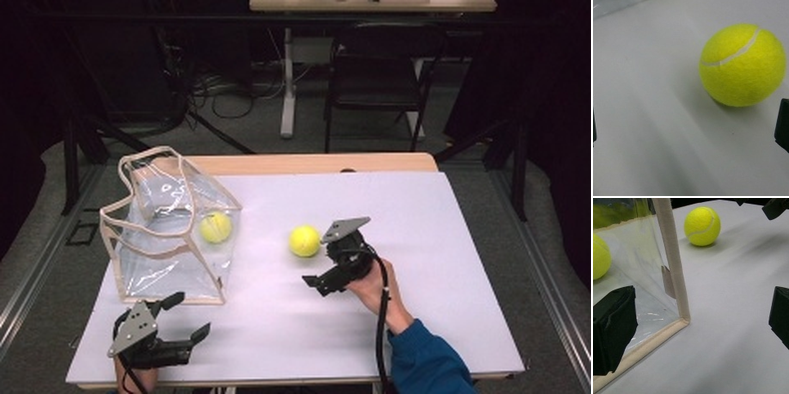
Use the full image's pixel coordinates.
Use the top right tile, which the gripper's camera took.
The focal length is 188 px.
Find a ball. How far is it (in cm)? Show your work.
Position in the image: (743, 64)
Edge pixels: (699, 64), (786, 64)
Size in pixels = 786 − 699 = 87 px
True size ≈ 6.2 cm
Distance from the camera = focal length × true size / size in pixels = 188 × 6.2 / 87 = 13.4 cm
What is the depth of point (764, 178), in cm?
14.5
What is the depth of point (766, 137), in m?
0.160
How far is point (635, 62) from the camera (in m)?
0.200
